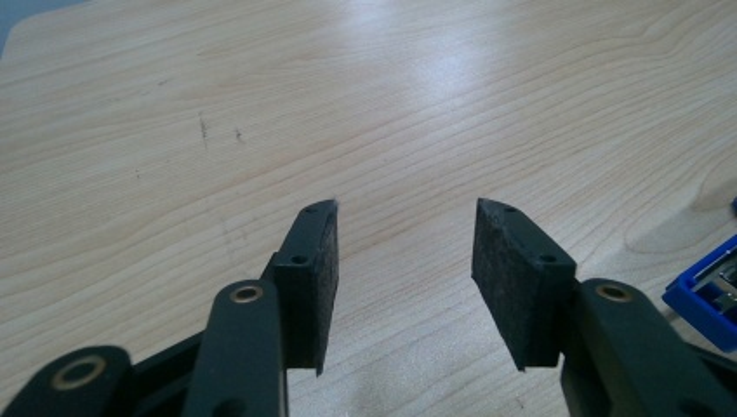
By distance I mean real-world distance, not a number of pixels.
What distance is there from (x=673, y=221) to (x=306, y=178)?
182mm

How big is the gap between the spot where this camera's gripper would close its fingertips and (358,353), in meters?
0.07

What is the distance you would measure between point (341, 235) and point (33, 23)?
41.0cm

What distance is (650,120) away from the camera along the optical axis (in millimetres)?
216

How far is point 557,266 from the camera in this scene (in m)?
0.07

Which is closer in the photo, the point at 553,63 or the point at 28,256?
the point at 28,256

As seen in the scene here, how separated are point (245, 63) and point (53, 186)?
0.15 meters

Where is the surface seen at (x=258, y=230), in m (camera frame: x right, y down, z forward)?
(-0.057, 0.011, 0.193)

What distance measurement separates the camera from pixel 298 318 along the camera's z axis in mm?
78

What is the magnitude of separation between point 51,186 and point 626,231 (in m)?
0.32

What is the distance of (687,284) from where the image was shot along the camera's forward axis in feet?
0.40

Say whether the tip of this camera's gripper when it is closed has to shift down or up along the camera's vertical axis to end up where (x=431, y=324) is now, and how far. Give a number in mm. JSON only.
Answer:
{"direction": "down", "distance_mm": 40}

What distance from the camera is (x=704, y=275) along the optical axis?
4.86 inches

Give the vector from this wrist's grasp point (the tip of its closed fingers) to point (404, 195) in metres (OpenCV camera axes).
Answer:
(0.009, -0.014, 0.085)

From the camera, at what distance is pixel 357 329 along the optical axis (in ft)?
0.52

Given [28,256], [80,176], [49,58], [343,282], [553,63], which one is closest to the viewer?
[343,282]

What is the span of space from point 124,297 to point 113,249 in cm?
3.2

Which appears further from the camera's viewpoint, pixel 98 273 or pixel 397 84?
pixel 397 84

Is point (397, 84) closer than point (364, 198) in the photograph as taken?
No

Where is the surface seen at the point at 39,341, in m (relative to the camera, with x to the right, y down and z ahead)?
(-0.146, 0.059, 0.166)

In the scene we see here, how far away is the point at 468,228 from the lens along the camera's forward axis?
0.18 m

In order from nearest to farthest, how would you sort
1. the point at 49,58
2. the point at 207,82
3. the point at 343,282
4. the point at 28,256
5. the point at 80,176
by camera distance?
the point at 343,282, the point at 28,256, the point at 80,176, the point at 207,82, the point at 49,58

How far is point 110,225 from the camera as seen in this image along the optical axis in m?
0.20

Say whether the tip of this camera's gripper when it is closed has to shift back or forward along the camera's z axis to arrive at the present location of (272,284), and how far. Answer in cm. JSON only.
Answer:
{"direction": "back", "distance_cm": 4.0}

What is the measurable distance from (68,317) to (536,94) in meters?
0.28

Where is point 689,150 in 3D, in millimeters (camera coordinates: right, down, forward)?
(171, -31, 199)

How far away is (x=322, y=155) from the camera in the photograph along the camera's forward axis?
0.22 meters
